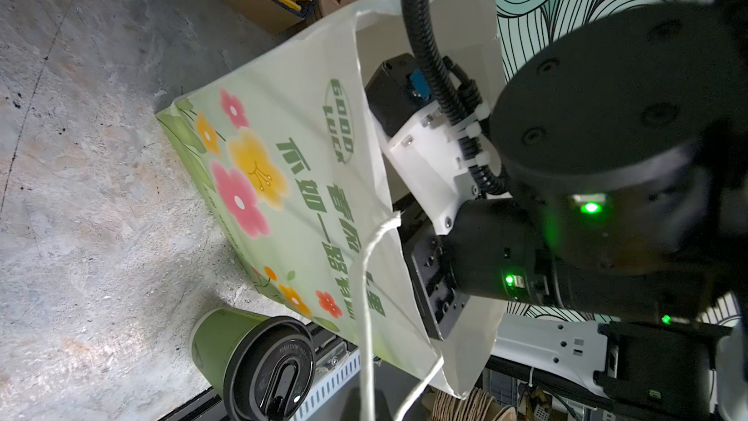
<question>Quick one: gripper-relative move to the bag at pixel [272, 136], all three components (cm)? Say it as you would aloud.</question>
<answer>left five centimetres; up five centimetres; forward ten centimetres</answer>
